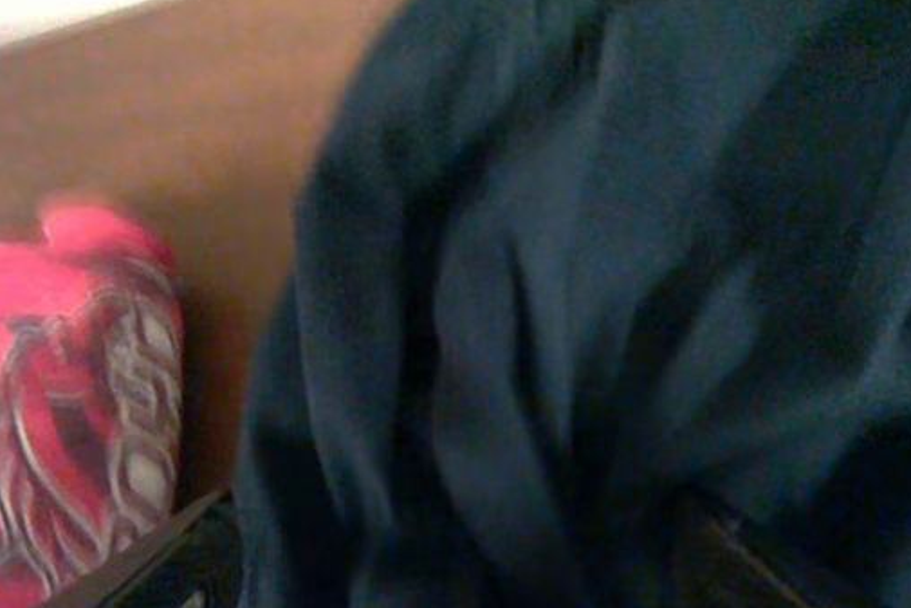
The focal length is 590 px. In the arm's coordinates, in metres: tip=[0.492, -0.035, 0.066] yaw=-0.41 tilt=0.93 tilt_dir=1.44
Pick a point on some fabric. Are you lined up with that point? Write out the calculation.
Fabric: pixel (33, 329)
Going straight down, the gripper lands at: (553, 544)
Gap right in the image: about -0.140 m
Gap up in the image: about 0.058 m
Image right, in the arm's axes = (cos(yaw), sin(yaw)) = (cos(-0.41), sin(-0.41)) = (0.917, -0.399)
Image up, in the arm's axes = (-sin(yaw), cos(yaw)) = (0.399, 0.917)
Move = gap right * image right + gap up * image up = -0.140 * (0.917, -0.399) + 0.058 * (0.399, 0.917) = (-0.105, 0.109) m
Goal = tip + move = (0.492, -0.035) + (-0.105, 0.109) = (0.387, 0.074) m
Length of the move = sqrt((-0.105)^2 + 0.109^2) = 0.151 m
Lined up (within 0.02 m)? 0.151 >= 0.02, so no
